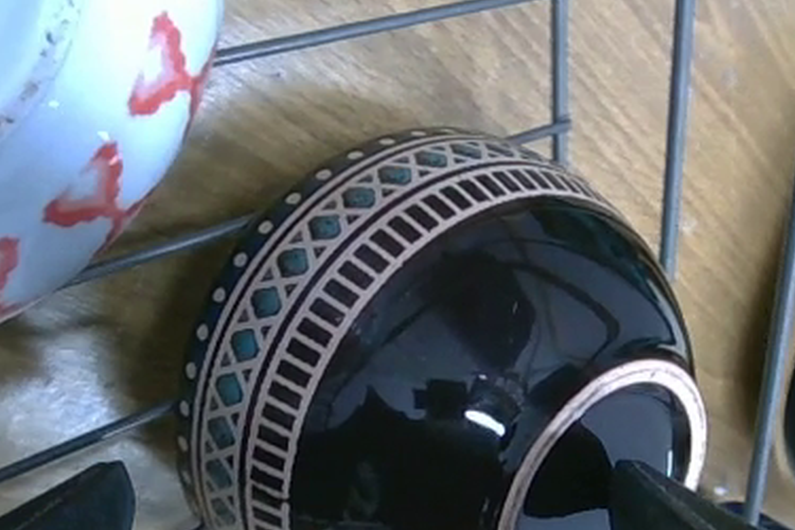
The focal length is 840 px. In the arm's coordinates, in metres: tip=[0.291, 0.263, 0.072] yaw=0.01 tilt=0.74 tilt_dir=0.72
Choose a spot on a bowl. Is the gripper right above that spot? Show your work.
Bowl: pixel (439, 338)
Going straight down, the gripper lands at: (366, 483)
Gap right in the picture: about 0.007 m
Gap up in the picture: about 0.030 m
Picture right, in the arm's axes = (cos(yaw), sin(yaw)) = (cos(0.01), sin(0.01)) = (1.000, 0.010)
Picture up, in the arm's axes = (-sin(yaw), cos(yaw)) = (-0.010, 1.000)
Move = gap right * picture right + gap up * picture up = 0.007 * (1.000, 0.010) + 0.030 * (-0.010, 1.000) = (0.007, 0.030) m
Goal = tip + move = (0.291, 0.263) + (0.007, 0.030) = (0.298, 0.293) m
Length of the move = sqrt(0.007^2 + 0.030^2) = 0.031 m
Lined up (within 0.02 m)? 0.031 >= 0.02, so no
